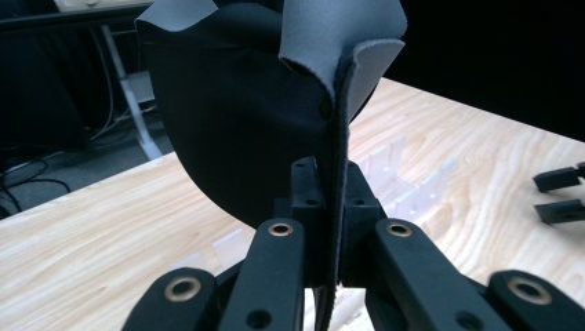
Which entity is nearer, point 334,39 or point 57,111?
point 334,39

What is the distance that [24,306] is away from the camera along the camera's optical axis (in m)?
0.269

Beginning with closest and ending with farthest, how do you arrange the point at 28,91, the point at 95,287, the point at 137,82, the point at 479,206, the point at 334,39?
the point at 334,39 → the point at 95,287 → the point at 479,206 → the point at 28,91 → the point at 137,82

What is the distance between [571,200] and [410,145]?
20.0 cm

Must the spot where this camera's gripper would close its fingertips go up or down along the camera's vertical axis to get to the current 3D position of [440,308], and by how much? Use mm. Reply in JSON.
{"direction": "down", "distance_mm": 18}

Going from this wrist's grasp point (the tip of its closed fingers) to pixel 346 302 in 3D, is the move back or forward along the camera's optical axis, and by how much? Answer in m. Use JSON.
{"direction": "forward", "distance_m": 0.154}

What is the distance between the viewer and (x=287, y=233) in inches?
2.75

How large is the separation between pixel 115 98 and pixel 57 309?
1.631 metres

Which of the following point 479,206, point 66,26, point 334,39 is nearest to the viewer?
point 334,39

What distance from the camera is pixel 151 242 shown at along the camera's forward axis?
324mm

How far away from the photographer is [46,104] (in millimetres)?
1264

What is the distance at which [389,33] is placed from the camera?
76mm

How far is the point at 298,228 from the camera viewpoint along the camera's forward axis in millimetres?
72

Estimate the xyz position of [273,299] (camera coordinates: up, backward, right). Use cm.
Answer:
(-2.3, -5.1, -0.3)

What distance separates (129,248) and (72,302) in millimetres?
65

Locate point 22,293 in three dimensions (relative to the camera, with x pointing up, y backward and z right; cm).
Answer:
(-11.9, -27.9, -25.6)

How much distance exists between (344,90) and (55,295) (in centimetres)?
34.2

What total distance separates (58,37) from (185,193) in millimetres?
1419

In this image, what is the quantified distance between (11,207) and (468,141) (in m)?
1.703

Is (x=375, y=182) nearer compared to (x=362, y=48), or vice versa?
(x=362, y=48)

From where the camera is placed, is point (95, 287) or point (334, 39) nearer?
point (334, 39)

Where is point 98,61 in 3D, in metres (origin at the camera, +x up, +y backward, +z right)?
(0.530, -1.475, -0.975)

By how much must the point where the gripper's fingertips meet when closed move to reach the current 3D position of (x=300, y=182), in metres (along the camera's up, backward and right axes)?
(0.001, 0.020, -0.007)

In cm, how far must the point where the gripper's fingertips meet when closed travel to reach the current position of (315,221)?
3.4

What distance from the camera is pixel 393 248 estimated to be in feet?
0.212

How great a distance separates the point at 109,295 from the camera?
0.905 feet

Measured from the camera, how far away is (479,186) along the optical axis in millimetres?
384
